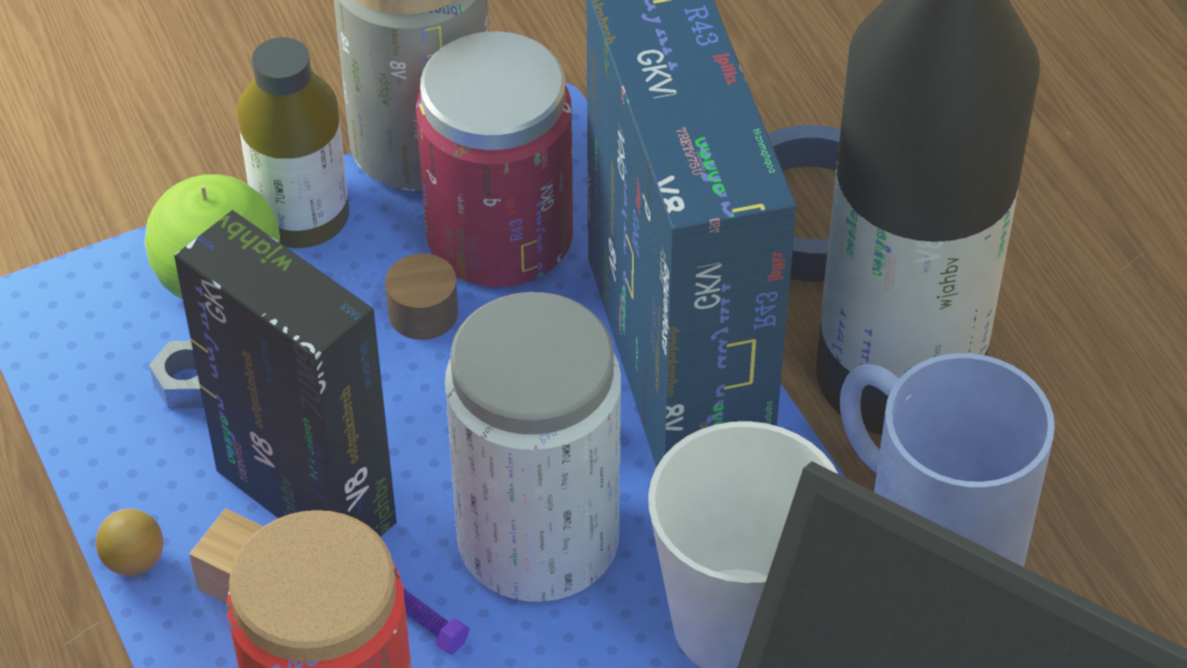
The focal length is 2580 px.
1. I'd like the distance from the camera to the box at (685,218).
1.16 m
2. I'd like to know which is nearer the camera: the point at (760,282) or the point at (1103,116).
The point at (760,282)
3. Give the depth of the ball at (129,542) relative to the camera.
1.26 m
